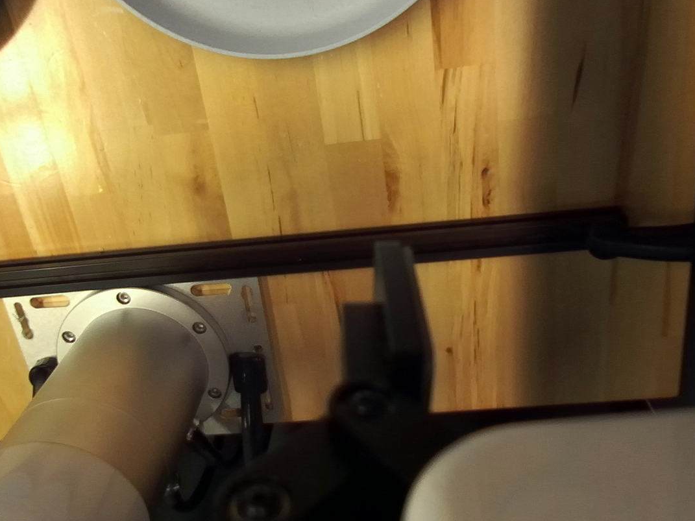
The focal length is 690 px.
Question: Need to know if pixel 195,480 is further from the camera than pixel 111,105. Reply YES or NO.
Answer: YES

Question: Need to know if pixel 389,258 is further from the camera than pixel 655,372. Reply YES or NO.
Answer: NO

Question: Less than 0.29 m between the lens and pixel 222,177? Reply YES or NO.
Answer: NO

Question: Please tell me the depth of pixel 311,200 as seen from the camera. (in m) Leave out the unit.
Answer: 0.447

